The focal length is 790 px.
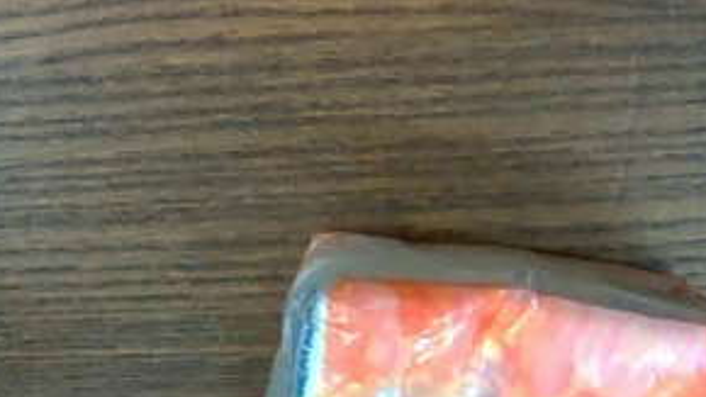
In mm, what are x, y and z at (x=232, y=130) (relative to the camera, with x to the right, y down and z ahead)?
(-16, -9, 103)

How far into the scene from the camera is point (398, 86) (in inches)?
4.07

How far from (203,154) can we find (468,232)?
0.04 m

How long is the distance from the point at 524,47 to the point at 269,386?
0.06 metres

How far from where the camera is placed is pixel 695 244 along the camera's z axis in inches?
4.28

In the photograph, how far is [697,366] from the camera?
8.7 centimetres

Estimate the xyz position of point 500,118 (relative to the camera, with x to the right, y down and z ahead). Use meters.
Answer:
(0.019, -0.010, 0.105)

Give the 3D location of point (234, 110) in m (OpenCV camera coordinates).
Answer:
(-0.015, -0.011, 0.103)

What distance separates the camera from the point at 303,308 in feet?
0.28

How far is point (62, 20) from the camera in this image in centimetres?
10.0

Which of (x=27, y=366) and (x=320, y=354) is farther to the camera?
(x=27, y=366)

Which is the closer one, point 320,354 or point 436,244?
point 320,354

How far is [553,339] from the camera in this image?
0.280ft

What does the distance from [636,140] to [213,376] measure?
0.07 meters

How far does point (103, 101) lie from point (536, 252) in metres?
0.06

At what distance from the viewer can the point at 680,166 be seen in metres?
0.11

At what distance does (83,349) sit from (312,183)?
0.129 ft

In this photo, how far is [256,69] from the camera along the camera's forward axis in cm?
10.2

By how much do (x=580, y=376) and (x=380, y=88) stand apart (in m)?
0.04

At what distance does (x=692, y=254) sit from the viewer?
0.357ft

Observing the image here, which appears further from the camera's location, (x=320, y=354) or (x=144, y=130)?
(x=144, y=130)
